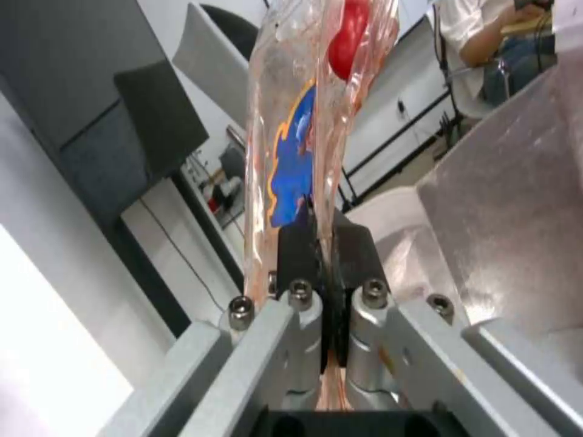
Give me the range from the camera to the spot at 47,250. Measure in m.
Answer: 0.666 meters
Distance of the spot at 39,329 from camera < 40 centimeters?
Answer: No
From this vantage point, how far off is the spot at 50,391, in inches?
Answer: 28.0 inches
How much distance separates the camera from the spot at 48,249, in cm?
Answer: 67.2 centimeters
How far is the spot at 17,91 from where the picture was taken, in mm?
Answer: 567 millimeters
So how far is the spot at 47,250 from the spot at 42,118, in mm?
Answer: 226 millimeters
